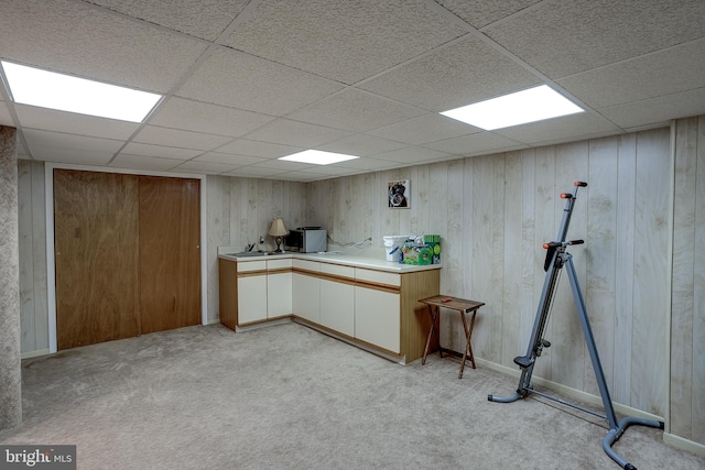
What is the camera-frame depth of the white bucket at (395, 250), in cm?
412.9
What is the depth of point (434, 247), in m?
3.89
